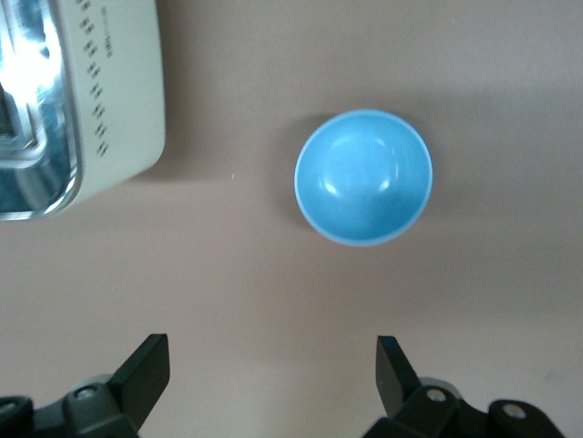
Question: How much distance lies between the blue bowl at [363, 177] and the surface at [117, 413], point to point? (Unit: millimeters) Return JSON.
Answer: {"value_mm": 332}

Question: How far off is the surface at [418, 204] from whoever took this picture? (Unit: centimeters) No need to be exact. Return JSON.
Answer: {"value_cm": 36}

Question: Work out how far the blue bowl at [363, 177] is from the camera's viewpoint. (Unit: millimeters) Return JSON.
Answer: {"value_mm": 386}

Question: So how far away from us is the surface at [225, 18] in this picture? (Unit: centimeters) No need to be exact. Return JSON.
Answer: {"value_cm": 35}

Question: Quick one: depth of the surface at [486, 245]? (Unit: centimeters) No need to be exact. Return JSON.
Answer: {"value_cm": 43}

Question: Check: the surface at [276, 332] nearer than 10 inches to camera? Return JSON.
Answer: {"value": false}

